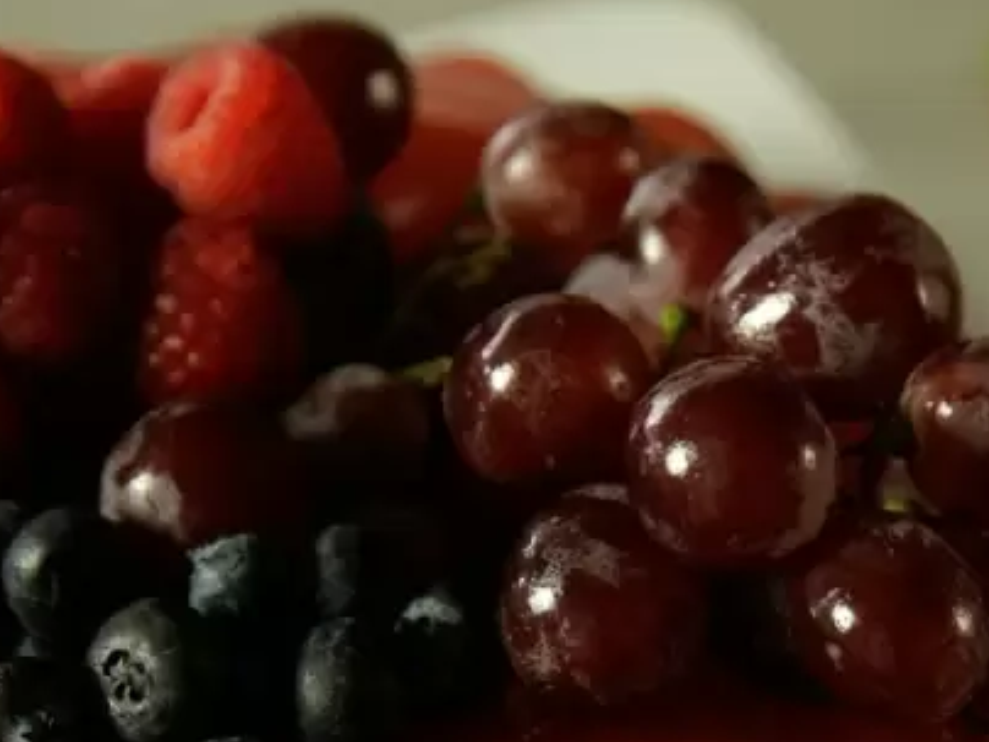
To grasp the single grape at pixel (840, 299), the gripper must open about 2.0 cm.
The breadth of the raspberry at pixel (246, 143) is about 2.2 cm.
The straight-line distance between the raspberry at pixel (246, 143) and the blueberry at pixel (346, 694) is 6.3 cm.
